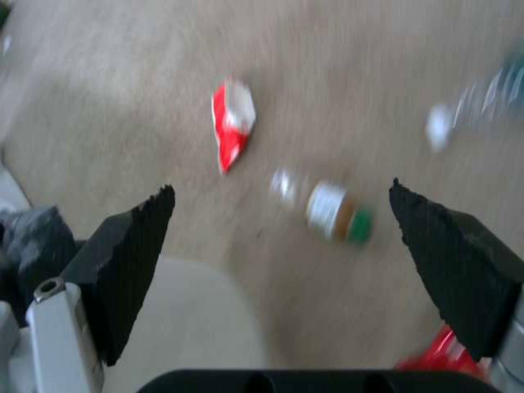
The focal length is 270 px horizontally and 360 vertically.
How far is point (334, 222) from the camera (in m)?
0.39
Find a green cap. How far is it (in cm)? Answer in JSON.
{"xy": [359, 231], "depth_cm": 37.8}
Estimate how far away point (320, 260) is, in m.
0.42
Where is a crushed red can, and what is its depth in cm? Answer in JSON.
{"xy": [232, 101], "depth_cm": 53.4}
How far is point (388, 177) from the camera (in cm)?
39.3
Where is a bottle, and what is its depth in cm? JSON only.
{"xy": [330, 210], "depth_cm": 38.7}
